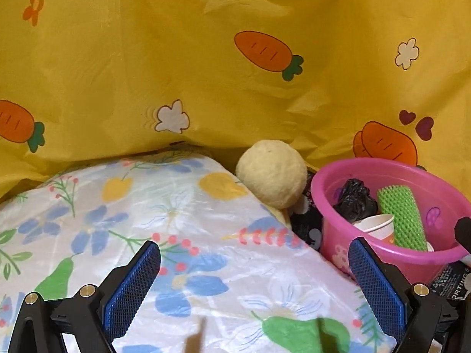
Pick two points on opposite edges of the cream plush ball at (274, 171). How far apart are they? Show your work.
Actual size ~ 13.4 cm
Opposite edges: (250, 147), (299, 196)
Size in pixels = sqrt((299 - 250)**2 + (196 - 147)**2) = 69 px
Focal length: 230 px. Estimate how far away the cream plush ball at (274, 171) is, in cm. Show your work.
Distance = focal length * actual size / size in pixels = 230 * 13.4 / 69 = 44.7 cm
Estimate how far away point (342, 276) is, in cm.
23.3
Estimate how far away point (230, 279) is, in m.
0.23
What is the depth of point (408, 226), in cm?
24.3
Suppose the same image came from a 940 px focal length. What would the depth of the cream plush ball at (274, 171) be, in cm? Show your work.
Distance = focal length * actual size / size in pixels = 940 * 13.4 / 69 = 182.6 cm
